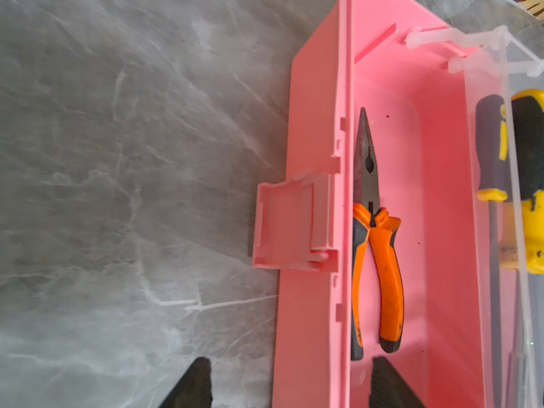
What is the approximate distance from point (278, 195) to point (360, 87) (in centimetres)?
12.9

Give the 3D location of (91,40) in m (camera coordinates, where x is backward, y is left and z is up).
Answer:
(-0.167, 0.095, 0.082)

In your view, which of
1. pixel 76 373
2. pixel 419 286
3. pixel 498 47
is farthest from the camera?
pixel 419 286

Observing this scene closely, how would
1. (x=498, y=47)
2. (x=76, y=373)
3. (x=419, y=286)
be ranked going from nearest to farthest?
(x=76, y=373), (x=498, y=47), (x=419, y=286)

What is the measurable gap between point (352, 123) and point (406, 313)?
0.17 m

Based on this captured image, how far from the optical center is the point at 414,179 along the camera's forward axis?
0.858ft

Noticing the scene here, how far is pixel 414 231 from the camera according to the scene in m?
0.25

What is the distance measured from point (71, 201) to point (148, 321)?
67 mm

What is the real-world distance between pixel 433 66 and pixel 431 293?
169mm

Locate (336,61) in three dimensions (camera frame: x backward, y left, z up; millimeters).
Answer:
(-150, -33, 67)

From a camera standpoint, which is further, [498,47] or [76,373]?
[498,47]

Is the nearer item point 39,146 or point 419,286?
point 39,146

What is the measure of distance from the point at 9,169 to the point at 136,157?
0.05 meters

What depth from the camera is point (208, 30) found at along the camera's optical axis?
7.77 inches

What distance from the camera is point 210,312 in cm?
17.2

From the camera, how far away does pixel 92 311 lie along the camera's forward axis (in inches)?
5.87

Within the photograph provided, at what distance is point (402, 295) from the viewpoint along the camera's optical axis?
0.703 feet

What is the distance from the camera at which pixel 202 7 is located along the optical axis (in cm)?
19.8

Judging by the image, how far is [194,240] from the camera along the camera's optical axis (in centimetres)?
17.4

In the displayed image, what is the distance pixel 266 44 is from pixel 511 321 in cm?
22.4

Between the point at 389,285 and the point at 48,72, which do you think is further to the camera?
the point at 389,285

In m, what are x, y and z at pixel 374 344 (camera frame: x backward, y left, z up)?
(-0.216, -0.076, -0.096)

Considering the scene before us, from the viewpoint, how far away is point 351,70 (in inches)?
5.76
